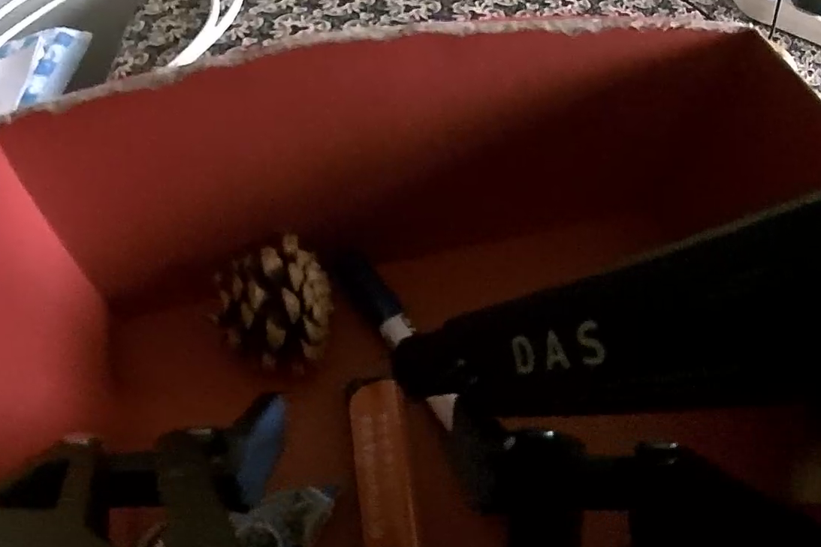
Would rotating the camera to the left push the pine cone further from the centre of view? no
Which is nearer to bumping into the bottom border of the picture: the pine cone or the orange block at pixel (383,461)? the orange block
For someone behind the camera facing the same way, is the pine cone on their right-hand side? no
